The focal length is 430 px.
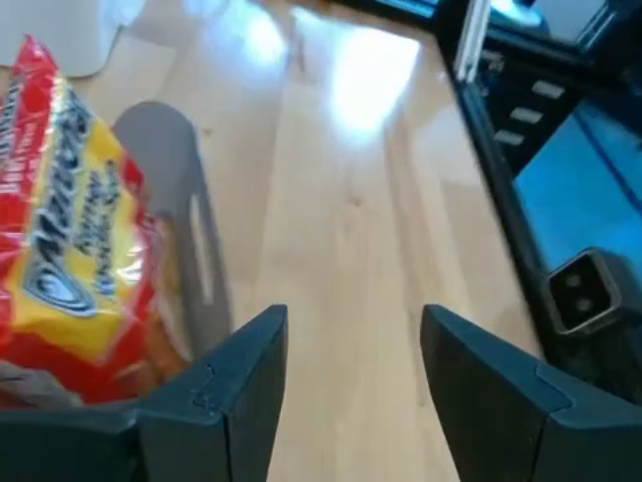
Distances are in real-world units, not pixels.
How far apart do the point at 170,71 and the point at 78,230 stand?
0.263m

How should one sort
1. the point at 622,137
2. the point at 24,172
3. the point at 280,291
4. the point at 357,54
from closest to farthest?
1. the point at 24,172
2. the point at 280,291
3. the point at 357,54
4. the point at 622,137

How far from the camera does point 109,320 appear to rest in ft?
0.420

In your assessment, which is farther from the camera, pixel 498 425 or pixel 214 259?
pixel 214 259

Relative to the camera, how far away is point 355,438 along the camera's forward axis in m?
0.212

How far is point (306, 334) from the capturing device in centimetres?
24.0

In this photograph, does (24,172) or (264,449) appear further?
(24,172)

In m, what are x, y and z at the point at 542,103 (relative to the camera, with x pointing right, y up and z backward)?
(0.322, 0.200, -0.635)

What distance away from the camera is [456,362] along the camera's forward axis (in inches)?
3.33

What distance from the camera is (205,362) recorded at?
0.073m

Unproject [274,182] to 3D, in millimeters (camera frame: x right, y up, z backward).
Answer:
(-33, 41, -307)

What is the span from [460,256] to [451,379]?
24.5cm

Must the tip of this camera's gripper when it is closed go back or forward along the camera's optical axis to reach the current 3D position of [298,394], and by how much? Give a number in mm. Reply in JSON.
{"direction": "forward", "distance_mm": 108}

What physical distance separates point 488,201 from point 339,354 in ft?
0.696

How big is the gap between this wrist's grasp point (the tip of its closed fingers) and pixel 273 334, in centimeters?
2.9

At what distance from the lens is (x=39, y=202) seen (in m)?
0.122

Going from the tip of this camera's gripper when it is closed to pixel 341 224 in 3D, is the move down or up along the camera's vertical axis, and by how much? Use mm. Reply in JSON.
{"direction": "up", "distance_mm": 32}

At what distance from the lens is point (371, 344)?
0.817 ft

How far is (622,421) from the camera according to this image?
0.049 meters

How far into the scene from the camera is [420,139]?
40.0cm

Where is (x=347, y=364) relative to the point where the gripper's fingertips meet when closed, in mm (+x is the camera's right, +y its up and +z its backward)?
(6, -47, -127)

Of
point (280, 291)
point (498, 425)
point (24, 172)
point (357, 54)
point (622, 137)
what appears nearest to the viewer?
point (498, 425)

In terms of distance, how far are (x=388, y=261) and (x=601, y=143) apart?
113.66 inches

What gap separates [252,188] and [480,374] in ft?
0.792

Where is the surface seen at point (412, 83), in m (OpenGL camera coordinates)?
(0.098, 0.169, -0.469)

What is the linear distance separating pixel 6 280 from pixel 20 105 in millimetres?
70

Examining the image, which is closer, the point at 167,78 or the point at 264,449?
the point at 264,449
